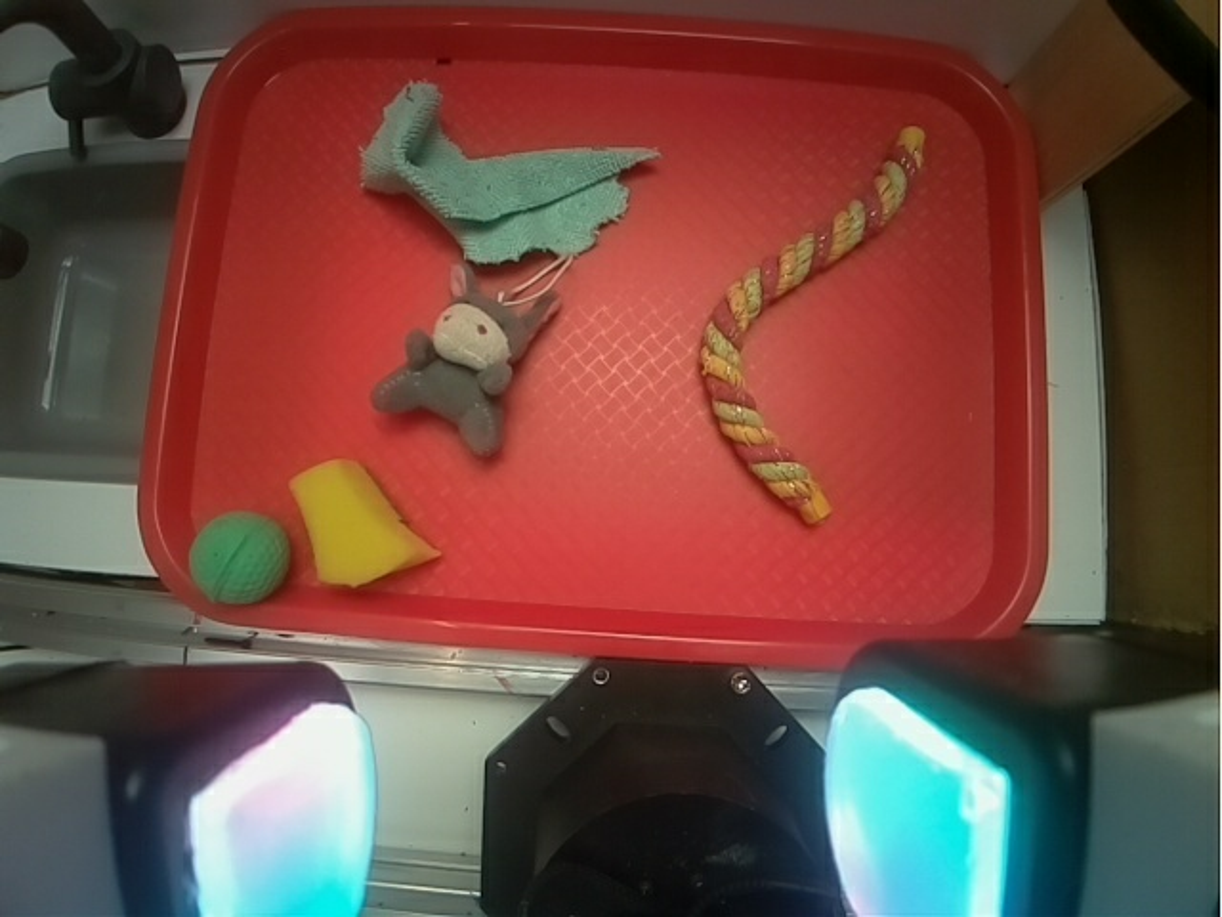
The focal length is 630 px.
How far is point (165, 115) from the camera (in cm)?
30.7
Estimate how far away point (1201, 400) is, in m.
0.237
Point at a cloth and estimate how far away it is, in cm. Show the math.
Position in the image: (516, 205)
Opposite edges: (366, 147), (610, 220)
Size in pixels = √((610 - 366)² + (220 - 147)²) = 255 px
True size ≈ 11.6 cm
Depth = focal length · true size / size in pixels = 630 · 11.6 / 255 = 28.7 cm
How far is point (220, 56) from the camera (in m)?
0.316
